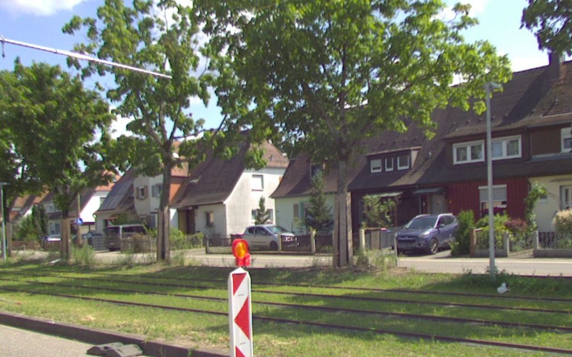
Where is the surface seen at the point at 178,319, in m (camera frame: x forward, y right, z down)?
(10.36, -1.98, 2.54)

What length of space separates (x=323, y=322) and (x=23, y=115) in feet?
85.5

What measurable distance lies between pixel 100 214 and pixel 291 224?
28.7 metres

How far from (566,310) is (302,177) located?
30.1 m

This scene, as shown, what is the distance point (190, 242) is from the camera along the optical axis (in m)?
41.6

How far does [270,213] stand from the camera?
151ft

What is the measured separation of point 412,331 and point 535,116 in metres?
24.8

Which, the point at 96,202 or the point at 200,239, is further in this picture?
the point at 96,202

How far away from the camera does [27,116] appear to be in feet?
96.7

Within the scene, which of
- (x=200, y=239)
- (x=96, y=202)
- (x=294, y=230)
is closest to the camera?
(x=294, y=230)

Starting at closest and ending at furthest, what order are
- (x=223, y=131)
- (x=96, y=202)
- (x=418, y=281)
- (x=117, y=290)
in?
(x=418, y=281) < (x=117, y=290) < (x=223, y=131) < (x=96, y=202)

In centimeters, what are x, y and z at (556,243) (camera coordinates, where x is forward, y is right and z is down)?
(2257, 1088, 255)

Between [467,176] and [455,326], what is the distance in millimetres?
22036

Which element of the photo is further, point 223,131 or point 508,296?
point 223,131

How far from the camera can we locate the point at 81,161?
3359 cm

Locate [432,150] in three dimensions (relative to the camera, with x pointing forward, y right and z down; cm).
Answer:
(3275, 839, -149)

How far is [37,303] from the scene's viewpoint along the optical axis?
1368 centimetres

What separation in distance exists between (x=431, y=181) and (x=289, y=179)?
11679 mm

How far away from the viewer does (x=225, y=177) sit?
150 feet

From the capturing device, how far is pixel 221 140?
27035 mm

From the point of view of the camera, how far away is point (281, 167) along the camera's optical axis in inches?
1857

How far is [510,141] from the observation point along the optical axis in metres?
28.9

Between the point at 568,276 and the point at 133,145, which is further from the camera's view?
the point at 133,145
